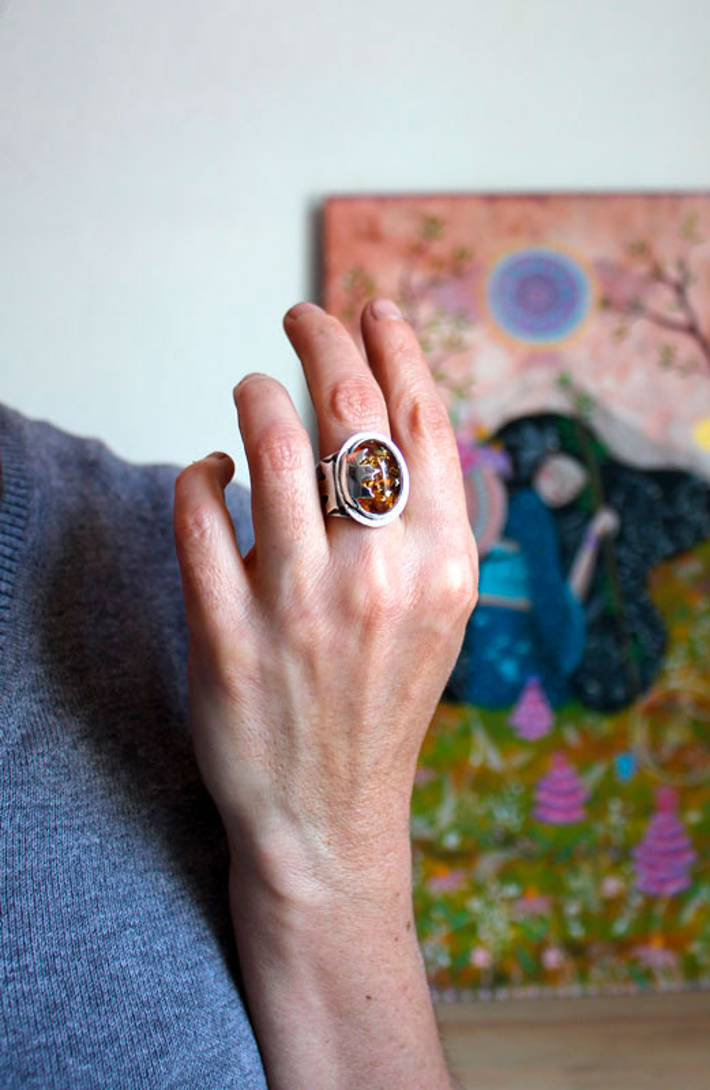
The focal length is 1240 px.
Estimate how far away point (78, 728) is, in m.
0.367
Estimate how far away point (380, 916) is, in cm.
36.1
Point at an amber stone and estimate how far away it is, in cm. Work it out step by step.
Location: (374, 477)
Edges: (365, 440), (382, 514)
Size in the image = sqrt((382 - 365)^2 + (514 - 440)^2) = 76 px
Actual size: about 2.1 cm
Distance = focal length * actual size / size in the image = 1240 * 2.1 / 76 = 34.3 cm
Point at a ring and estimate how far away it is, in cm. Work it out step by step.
Location: (364, 480)
Edges: (325, 514), (399, 450)
Size in the image = sqrt((399 - 325)^2 + (514 - 450)^2) = 98 px
Actual size: about 2.7 cm
Distance = focal length * actual size / size in the image = 1240 * 2.7 / 98 = 34.2 cm
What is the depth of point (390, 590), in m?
0.345
